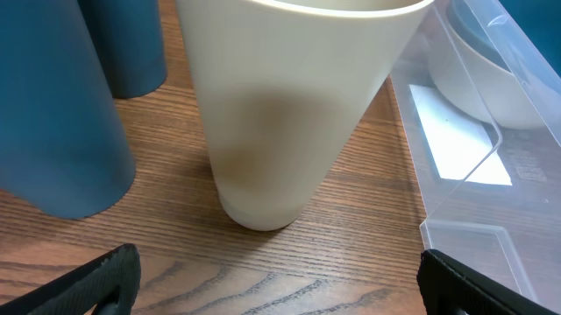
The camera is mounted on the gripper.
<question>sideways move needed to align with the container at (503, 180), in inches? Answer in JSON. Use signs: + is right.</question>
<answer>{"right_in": 4.8}</answer>
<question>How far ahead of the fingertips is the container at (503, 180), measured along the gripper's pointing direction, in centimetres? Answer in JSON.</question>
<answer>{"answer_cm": 6.2}</answer>
